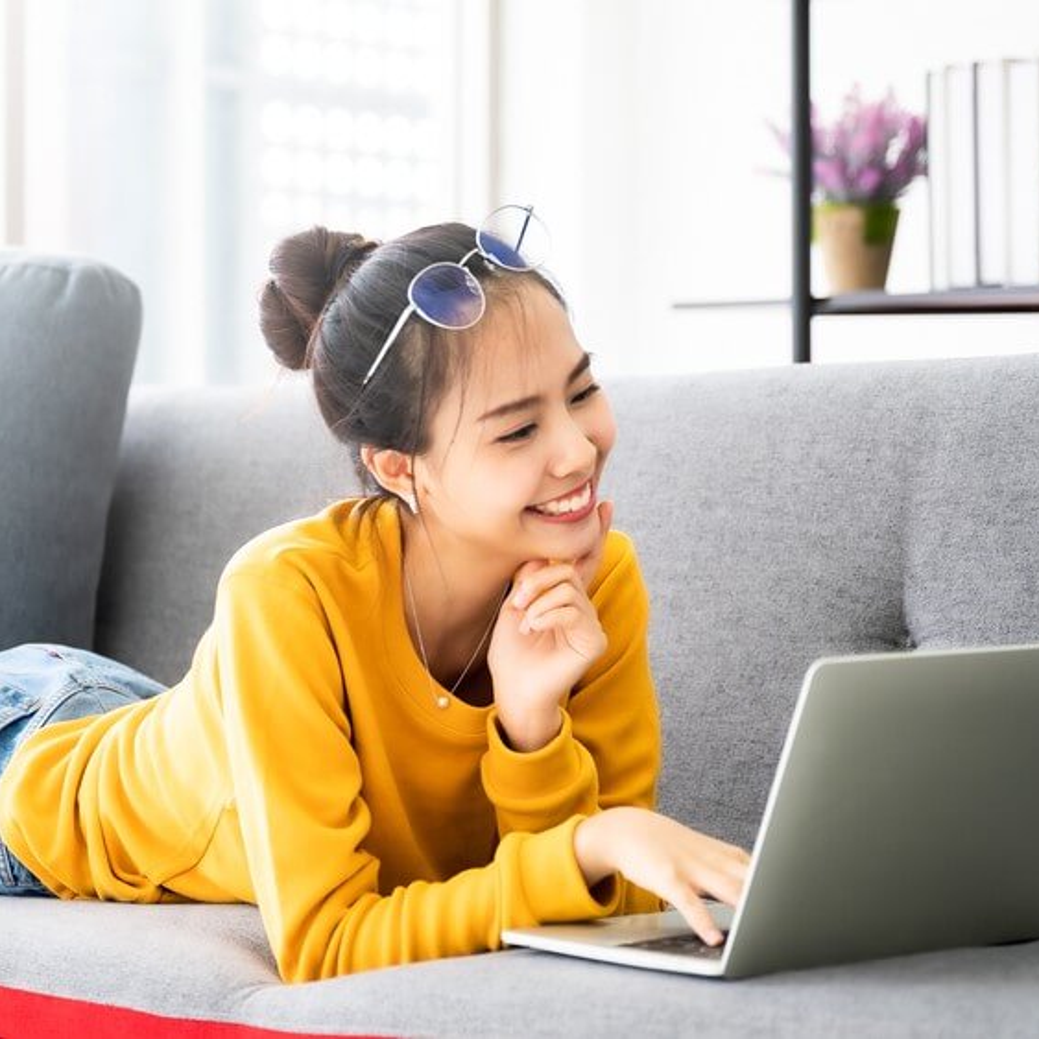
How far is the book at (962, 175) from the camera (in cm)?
258.8
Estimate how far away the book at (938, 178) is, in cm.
262.3
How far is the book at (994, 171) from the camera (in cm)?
254.5
